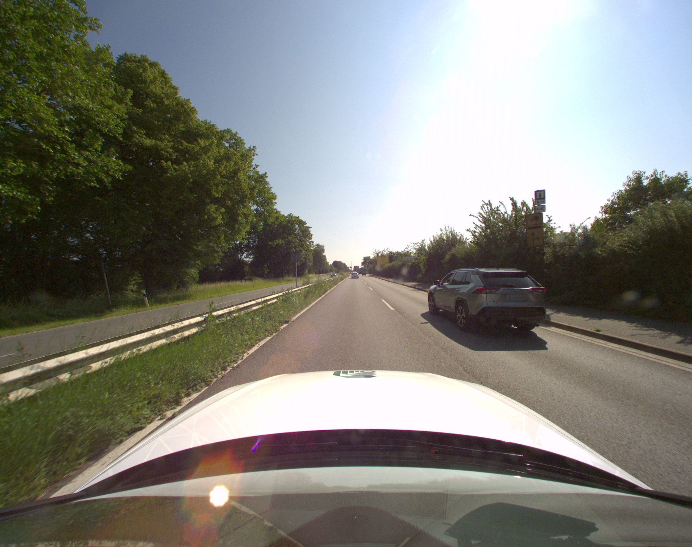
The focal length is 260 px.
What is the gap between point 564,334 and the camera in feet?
21.2

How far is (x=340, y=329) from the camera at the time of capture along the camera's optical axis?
23.4 ft

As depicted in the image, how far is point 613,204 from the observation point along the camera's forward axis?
1631 cm

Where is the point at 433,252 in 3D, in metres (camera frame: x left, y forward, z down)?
(-8.69, 27.10, -1.99)

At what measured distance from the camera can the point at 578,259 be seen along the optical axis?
9624 mm

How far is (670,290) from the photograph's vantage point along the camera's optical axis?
22.2 ft

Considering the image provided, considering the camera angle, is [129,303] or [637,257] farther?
[129,303]

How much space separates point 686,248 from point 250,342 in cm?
1095

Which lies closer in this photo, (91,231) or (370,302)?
(370,302)

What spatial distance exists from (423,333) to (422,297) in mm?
9578

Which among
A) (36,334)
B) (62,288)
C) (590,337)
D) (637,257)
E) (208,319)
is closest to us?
(208,319)

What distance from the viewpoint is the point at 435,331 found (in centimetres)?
680

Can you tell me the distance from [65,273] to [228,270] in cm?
3706

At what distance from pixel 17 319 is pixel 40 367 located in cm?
1394

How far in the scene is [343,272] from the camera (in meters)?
76.2

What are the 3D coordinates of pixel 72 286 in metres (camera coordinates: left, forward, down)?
(24.99, 23.27, 1.26)

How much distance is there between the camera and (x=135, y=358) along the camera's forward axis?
296cm

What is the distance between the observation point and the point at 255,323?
6110 mm

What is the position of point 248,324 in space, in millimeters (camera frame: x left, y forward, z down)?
(2548, 6468, 1306)

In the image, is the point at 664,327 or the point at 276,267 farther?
the point at 276,267

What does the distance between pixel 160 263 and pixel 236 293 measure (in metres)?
7.84

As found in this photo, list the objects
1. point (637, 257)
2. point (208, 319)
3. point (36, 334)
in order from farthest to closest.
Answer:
point (36, 334) > point (637, 257) > point (208, 319)

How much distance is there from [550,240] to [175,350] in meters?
14.9
